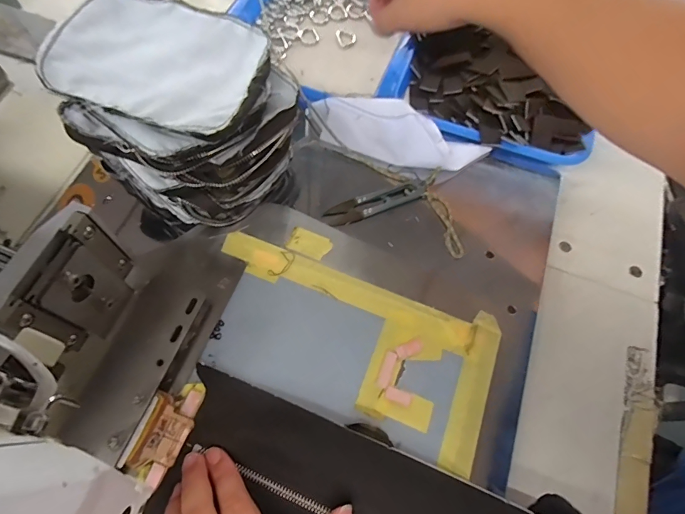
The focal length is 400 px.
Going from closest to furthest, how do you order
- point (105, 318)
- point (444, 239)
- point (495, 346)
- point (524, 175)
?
point (105, 318), point (495, 346), point (444, 239), point (524, 175)

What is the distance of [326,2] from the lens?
1.774ft

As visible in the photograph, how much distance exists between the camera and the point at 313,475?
28.0 centimetres

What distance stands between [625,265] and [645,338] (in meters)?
0.074

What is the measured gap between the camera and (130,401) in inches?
10.90

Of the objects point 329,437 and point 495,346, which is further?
point 495,346

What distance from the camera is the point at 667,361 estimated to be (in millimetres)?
467

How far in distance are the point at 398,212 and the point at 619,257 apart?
22.6 centimetres

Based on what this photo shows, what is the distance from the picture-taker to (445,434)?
31.0 centimetres

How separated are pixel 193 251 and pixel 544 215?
34.1 centimetres

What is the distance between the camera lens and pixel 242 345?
0.324m

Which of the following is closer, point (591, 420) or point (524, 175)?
point (591, 420)

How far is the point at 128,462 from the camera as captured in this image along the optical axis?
0.889 ft

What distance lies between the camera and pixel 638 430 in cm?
34.5

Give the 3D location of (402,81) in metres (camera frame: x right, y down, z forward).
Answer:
(0.065, -0.198, 0.462)

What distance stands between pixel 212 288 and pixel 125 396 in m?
0.108

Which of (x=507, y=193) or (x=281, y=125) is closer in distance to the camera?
(x=281, y=125)

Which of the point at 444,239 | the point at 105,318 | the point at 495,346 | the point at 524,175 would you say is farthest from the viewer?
the point at 524,175

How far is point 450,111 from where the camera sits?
1.499ft

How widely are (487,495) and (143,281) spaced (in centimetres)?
32.0

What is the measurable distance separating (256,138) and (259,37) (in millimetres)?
83

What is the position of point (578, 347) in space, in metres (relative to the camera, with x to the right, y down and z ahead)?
(0.211, 0.082, 0.372)

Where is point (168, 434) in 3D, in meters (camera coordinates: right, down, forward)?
(-0.130, 0.132, 0.280)
